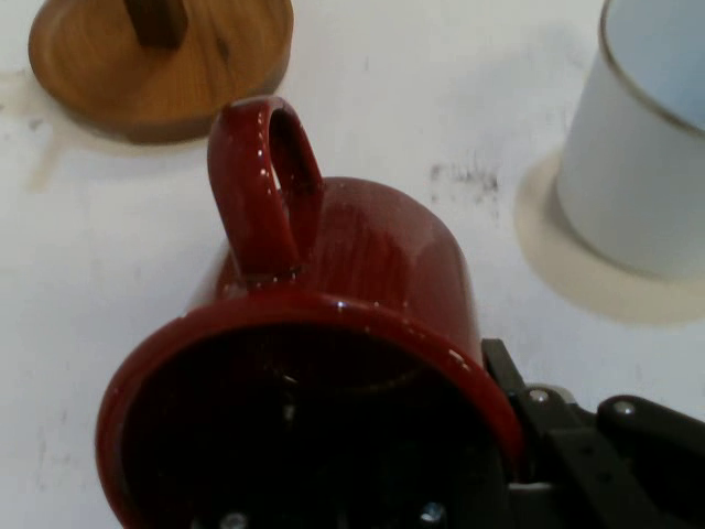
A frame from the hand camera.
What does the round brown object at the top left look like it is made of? It looks like it is made of wood.
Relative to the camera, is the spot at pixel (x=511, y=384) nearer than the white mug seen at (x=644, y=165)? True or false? True.
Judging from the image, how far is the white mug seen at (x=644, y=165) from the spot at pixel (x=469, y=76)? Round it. The distance is about 15 cm.
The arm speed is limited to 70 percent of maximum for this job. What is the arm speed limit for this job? The arm speed limit is 70 percent of maximum.
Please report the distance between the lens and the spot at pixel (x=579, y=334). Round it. Somewhere near 29 cm.
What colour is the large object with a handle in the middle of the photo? It is dark red.
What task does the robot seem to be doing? Handling a mug
